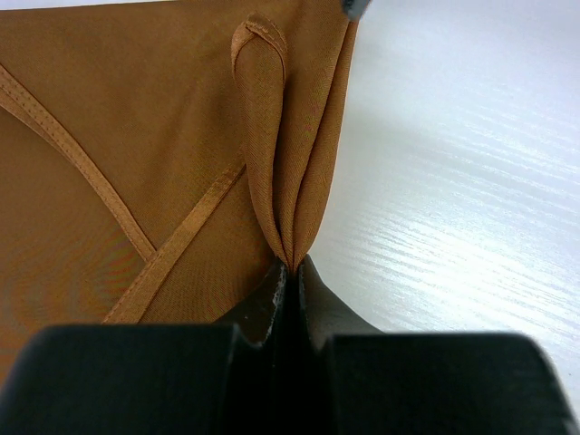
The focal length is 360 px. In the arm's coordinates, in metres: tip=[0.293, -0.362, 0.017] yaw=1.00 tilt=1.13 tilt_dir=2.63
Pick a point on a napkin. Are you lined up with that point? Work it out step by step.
Napkin: at (137, 136)
Where the gripper would land if it went straight down: (291, 263)
Gap right in the picture ≈ -0.078 m
Gap up in the picture ≈ 0.064 m
Picture right, in the arm's axes = (cos(yaw), sin(yaw)) = (cos(1.00), sin(1.00)) = (0.540, 0.841)
Picture up, in the arm's axes = (-sin(yaw), cos(yaw)) = (-0.841, 0.540)
Move = gap right × picture right + gap up × picture up = -0.078 × (0.540, 0.841) + 0.064 × (-0.841, 0.540) = (-0.096, -0.031) m
Goal = tip + move = (0.293, -0.362) + (-0.096, -0.031) = (0.197, -0.393) m
Length of the move = √((-0.096)² + (-0.031)²) = 0.101 m
Lined up (within 0.02 m)? 0.101 ≥ 0.02, so no
